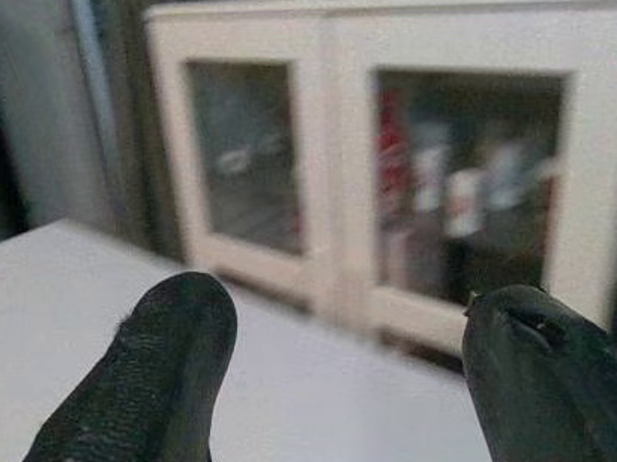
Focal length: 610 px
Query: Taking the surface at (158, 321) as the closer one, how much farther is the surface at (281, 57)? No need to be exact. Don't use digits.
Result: seven hundred twenty-four millimetres
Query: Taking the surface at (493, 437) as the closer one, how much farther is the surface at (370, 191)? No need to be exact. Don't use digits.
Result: seven hundred seventeen millimetres
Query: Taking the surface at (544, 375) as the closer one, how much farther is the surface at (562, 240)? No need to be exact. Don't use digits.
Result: five hundred eighty-seven millimetres
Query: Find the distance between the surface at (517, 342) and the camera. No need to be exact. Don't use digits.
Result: eighty-two millimetres
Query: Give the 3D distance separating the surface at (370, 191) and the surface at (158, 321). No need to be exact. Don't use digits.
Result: seven hundred thirty-seven millimetres
